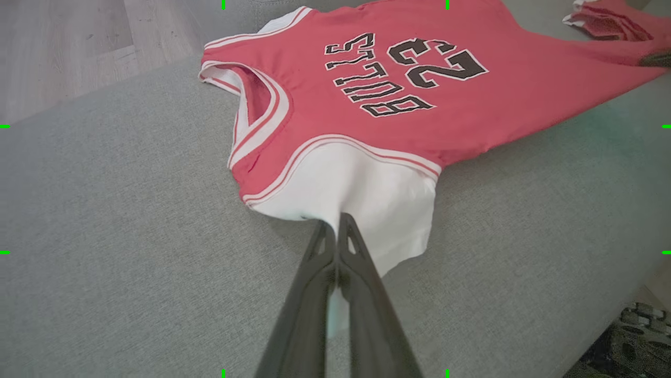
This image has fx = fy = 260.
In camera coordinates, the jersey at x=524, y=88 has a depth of 10.1 inches.
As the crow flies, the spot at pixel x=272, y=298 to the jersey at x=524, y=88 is 12.3 inches.
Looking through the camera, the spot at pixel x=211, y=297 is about 7.2 inches away.
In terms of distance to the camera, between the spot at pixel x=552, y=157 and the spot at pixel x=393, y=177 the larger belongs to the spot at pixel x=552, y=157.
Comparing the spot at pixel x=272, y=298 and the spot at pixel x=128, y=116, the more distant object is the spot at pixel x=128, y=116.
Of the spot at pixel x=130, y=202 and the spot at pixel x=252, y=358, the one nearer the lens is the spot at pixel x=252, y=358.
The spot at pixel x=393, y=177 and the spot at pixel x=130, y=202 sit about 8.6 inches from each other.
